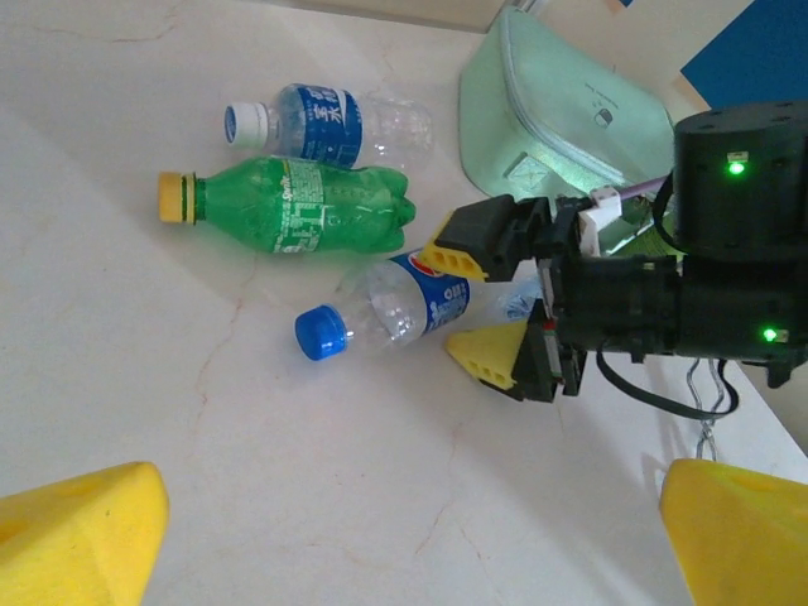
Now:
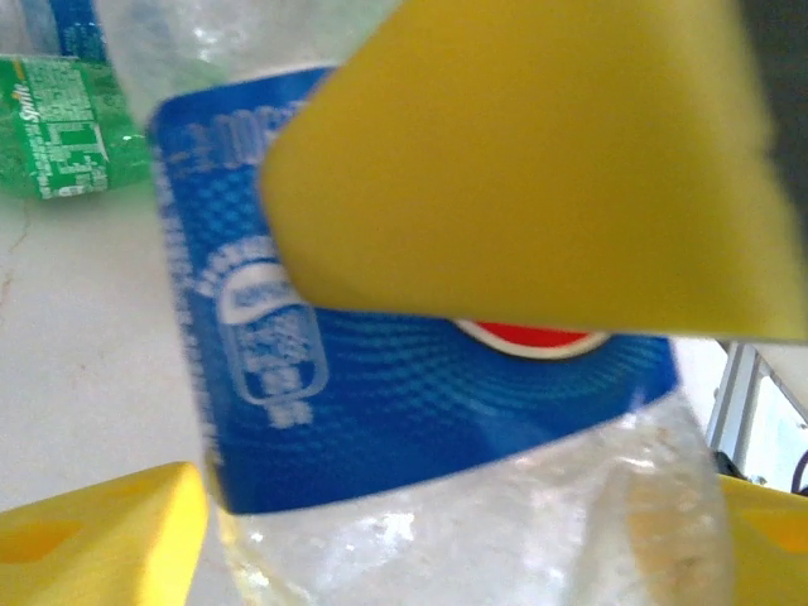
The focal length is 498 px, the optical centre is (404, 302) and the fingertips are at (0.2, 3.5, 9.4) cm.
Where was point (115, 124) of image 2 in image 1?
[334, 207]
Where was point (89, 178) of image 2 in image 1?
[306, 242]
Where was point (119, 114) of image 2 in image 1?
[338, 200]
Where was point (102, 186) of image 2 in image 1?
[312, 248]
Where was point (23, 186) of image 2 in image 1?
[266, 242]
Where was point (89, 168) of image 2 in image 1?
[309, 235]
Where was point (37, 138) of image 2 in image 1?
[287, 211]
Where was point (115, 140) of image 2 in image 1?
[331, 218]
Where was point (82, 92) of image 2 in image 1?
[320, 184]
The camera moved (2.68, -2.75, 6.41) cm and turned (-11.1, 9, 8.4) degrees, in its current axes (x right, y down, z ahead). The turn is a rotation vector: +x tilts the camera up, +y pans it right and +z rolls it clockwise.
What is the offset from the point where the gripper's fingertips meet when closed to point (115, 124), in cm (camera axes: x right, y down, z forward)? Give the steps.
In image 1: (334, 207)
Lens distortion: small
Corrected for the turn = (334, 207) rotated by (11.1, -9, -8.4) degrees = (223, 115)
Shift in x = 223 − 115 = 108 px
Pixels from centre = 223 − 404 = -181 px
Depth = (focal length × move right − pixels from centre × move ahead) / shift = (498 × 2.68 − (-181) × 6.41) / 108 = (1334.64 − (-1160.21)) / 108 = 2494.85 / 108 = 23.1 cm
Right of the camera ≈ -13.6 cm
Down from the camera ≈ -8.4 cm
Offset = (right, down, depth) − fingertips = (-13.6, -8.4, 23.1) − (0.2, 3.5, 9.4) = (-13.8, -11.9, 13.7) cm
Between the fingers? no
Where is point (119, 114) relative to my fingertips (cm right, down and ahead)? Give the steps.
In image 1: (338, 200)
Lens distortion: small
Corrected for the turn = (338, 200) rotated by (11.1, -9, -8.4) degrees = (226, 106)
Shift in x = 226 − 119 = 107 px
Pixels from centre = 226 − 404 = -178 px
Depth = (focal length × move right − pixels from centre × move ahead) / shift = (498 × 2.68 − (-178) × 6.41) / 107 = (1334.64 − (-1140.98)) / 107 = 2475.62 / 107 = 23.1 cm
Right of the camera ≈ -13.4 cm
Down from the camera ≈ -8.8 cm
Offset = (right, down, depth) − fingertips = (-13.4, -8.8, 23.1) − (0.2, 3.5, 9.4) = (-13.6, -12.3, 13.7) cm
Between the fingers? no
